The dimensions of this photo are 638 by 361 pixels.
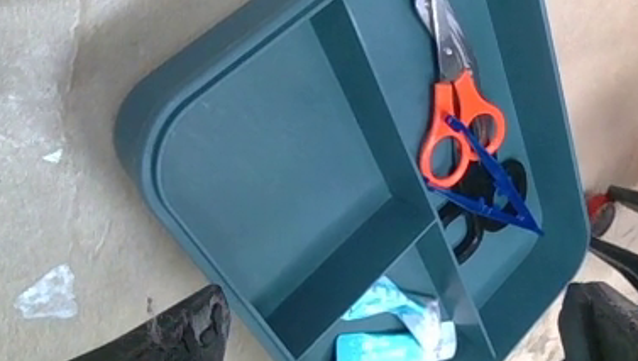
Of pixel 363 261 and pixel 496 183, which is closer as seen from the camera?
pixel 363 261

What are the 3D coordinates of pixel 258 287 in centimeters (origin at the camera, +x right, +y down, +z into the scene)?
(-2.0, 3.7, 26.4)

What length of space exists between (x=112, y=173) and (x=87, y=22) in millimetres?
43

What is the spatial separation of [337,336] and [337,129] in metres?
0.090

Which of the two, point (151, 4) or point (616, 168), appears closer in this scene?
point (151, 4)

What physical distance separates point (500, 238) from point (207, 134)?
17.6 cm

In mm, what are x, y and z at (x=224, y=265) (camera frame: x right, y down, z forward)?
(-30, 28, 251)

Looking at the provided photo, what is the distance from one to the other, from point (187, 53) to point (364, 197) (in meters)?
0.098

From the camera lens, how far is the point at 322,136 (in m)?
0.257

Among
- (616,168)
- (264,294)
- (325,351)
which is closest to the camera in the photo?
(264,294)

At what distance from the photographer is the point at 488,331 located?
13.75 inches

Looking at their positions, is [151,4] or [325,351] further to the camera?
[325,351]

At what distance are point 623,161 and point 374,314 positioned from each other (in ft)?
0.635

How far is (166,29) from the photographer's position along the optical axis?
211mm

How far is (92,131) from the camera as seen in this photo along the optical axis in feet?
0.688

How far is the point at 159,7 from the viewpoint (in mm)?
208

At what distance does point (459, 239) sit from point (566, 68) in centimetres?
9.7

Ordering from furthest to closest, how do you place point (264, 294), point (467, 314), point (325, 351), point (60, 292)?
point (467, 314) → point (325, 351) → point (264, 294) → point (60, 292)

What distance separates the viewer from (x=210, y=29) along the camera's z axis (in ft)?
0.711

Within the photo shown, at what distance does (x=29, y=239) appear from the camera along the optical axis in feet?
0.691

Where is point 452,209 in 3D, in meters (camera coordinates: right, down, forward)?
(0.058, 0.012, 0.310)

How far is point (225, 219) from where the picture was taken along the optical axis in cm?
24.5

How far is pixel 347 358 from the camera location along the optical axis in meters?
0.302
